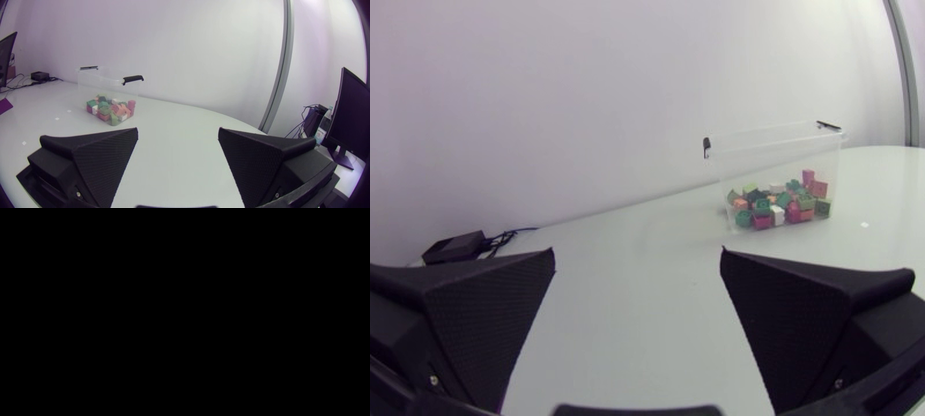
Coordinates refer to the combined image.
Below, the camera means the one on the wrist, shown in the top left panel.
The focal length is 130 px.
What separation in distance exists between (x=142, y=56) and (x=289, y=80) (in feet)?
3.612

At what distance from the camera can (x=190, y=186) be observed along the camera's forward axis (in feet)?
0.862

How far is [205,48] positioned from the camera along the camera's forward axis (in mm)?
731

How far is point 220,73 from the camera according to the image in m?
0.777

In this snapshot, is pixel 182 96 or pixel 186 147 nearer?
pixel 186 147

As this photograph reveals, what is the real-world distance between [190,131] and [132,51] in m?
0.569

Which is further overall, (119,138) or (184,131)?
(184,131)

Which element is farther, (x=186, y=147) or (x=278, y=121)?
(x=278, y=121)

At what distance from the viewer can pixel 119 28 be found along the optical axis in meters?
0.682

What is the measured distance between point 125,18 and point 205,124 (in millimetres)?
770

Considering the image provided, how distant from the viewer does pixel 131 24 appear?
0.678 metres

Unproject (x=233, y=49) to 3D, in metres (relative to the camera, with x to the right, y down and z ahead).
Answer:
(0.332, -0.298, 0.731)

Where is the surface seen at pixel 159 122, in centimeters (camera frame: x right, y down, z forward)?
(-8.6, 10.4, 54.1)

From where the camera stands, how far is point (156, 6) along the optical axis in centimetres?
64.6

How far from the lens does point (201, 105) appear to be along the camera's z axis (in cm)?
83.7

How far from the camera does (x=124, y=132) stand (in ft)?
0.251

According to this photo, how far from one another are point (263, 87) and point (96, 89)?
0.984 metres
